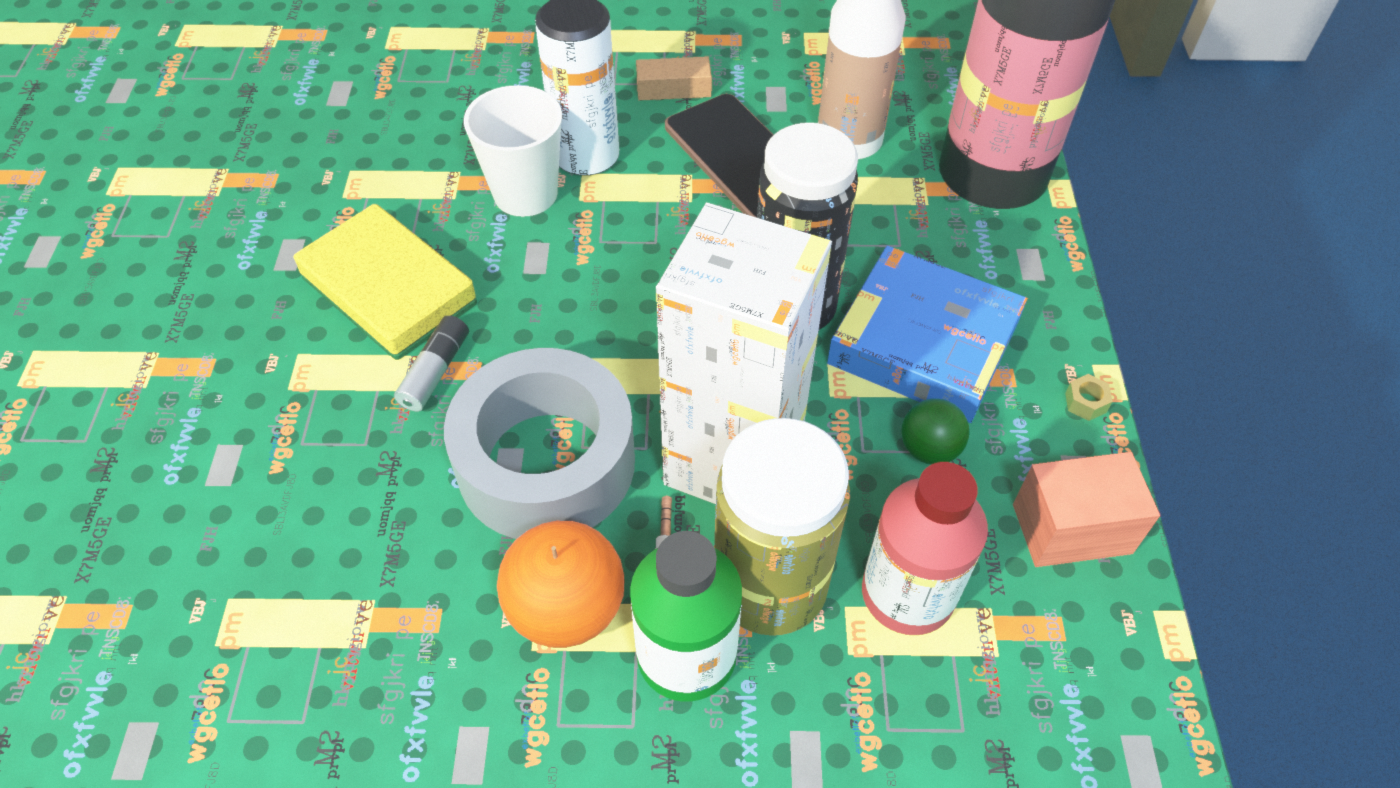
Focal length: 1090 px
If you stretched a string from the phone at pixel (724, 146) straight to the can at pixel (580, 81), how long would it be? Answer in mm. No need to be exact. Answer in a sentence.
The distance of the phone at pixel (724, 146) from the can at pixel (580, 81) is about 141 mm.
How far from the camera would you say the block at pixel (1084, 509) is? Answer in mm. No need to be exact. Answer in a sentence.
Along the camera's viewing axis, the block at pixel (1084, 509) is 639 mm out.
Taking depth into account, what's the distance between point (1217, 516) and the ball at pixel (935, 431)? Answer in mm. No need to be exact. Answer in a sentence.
Measured in 3D, the distance from point (1217, 516) to the ball at pixel (935, 431) is 1089 mm.
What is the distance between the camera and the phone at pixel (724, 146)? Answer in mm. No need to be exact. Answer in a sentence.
In this image, the depth of the phone at pixel (724, 146) is roughly 878 mm.
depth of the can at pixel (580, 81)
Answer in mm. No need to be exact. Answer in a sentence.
The camera is separated from the can at pixel (580, 81) by 789 mm.
